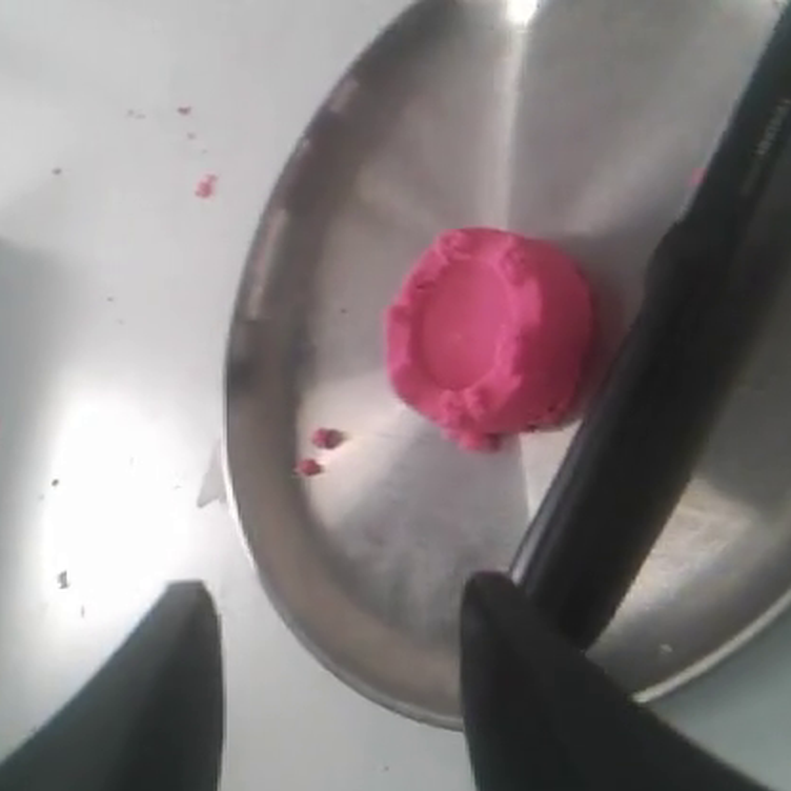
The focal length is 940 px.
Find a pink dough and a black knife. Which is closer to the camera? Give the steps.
Pink dough: pixel (492, 330), depth ~ 29.0 cm
Black knife: pixel (694, 323), depth ~ 24.8 cm
Compare the depths: 24.8 < 29.0
Closer: black knife
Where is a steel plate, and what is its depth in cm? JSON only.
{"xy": [330, 420], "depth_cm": 36.4}
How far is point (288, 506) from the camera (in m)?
0.36
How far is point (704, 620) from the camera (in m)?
0.23
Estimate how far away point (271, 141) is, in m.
0.45
